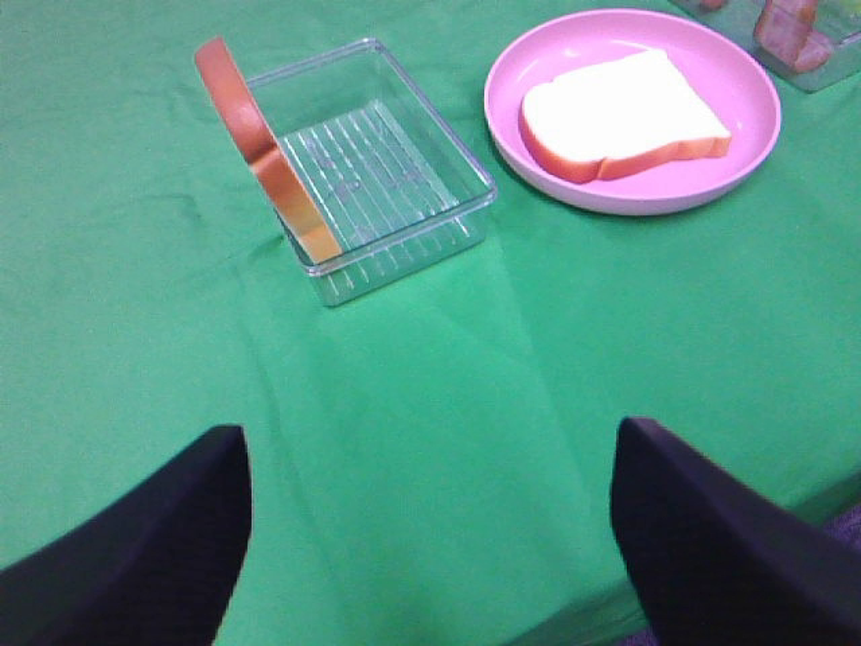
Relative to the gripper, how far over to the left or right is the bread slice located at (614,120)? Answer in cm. right: 14.0
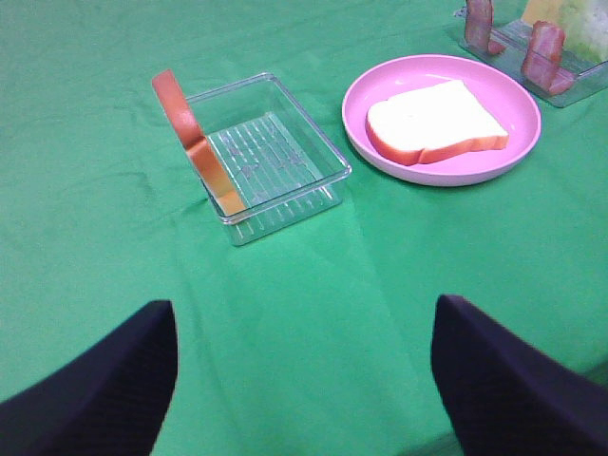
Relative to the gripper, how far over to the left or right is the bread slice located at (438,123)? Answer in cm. right: 15.3
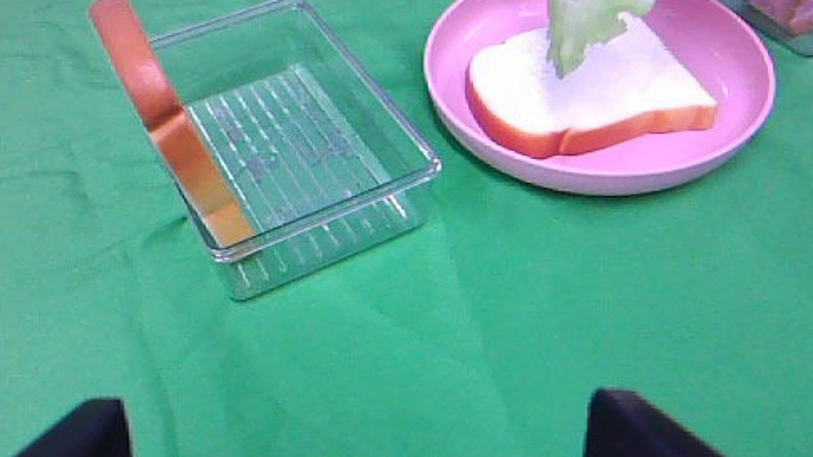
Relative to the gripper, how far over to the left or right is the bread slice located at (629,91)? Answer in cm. right: 17.3
